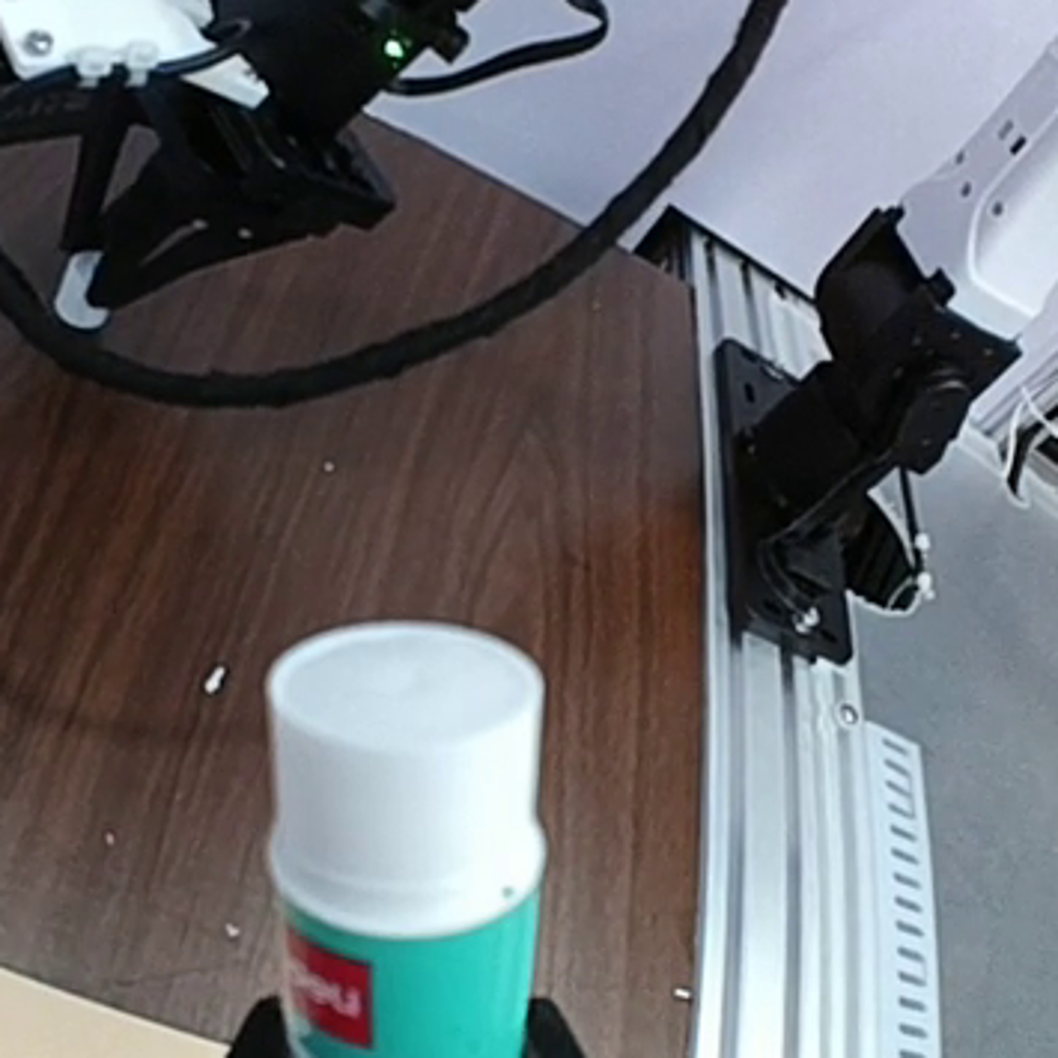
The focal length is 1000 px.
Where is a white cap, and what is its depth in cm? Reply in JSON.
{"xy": [409, 835], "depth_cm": 5.9}
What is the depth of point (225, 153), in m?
0.273
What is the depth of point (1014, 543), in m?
0.582
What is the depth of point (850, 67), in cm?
51.8
